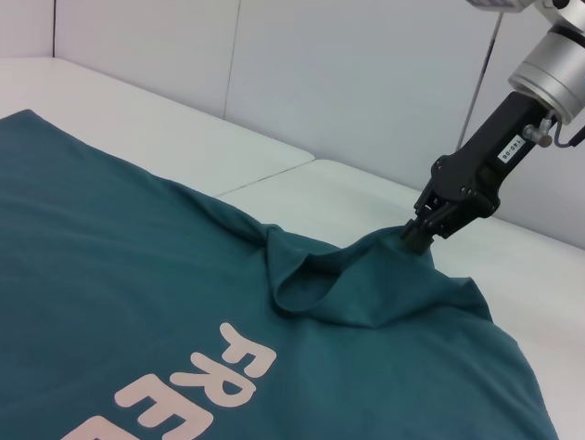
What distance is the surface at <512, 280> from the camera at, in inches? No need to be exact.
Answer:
24
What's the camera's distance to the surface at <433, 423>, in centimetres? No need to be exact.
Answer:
36
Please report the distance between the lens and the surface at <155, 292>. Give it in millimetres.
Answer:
432
